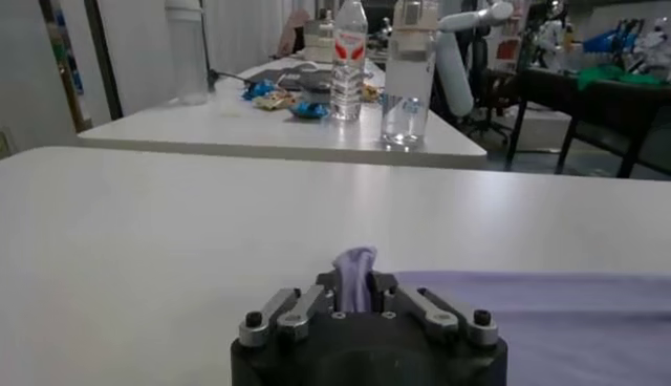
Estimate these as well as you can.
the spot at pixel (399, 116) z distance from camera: 0.51m
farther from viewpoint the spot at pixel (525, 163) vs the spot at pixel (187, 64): the spot at pixel (525, 163)
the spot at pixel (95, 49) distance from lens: 1.58m
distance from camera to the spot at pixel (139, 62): 1.93m
